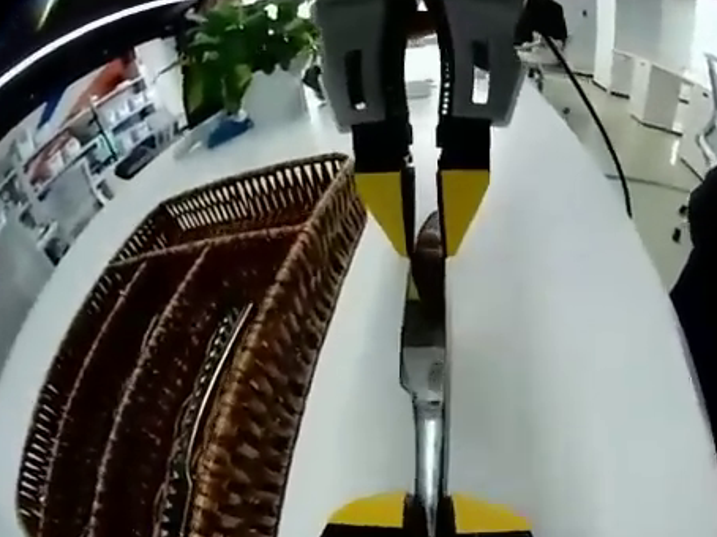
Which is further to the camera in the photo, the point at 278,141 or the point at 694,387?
the point at 278,141

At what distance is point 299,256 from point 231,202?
18.5cm

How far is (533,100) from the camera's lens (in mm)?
459

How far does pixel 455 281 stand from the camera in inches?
7.61

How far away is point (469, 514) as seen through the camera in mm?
69

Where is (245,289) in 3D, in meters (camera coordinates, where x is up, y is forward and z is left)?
(-0.012, 0.227, 0.080)

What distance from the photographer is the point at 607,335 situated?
0.452 feet

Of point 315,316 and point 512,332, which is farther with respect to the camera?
point 315,316

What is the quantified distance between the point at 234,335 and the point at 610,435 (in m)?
0.217

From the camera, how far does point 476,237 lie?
0.720ft

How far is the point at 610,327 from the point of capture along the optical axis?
0.140 m

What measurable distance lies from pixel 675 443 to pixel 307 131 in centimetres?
58.5

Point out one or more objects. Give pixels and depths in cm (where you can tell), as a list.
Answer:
- potted plant (244, 41)
- metal utensil (427, 357): 12.4 cm

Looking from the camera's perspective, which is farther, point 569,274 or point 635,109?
point 635,109

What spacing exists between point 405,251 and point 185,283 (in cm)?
14.0

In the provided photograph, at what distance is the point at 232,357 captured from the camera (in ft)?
0.636

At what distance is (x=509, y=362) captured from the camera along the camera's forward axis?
0.474ft

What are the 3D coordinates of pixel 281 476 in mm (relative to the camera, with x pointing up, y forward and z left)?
(-93, 131, 41)
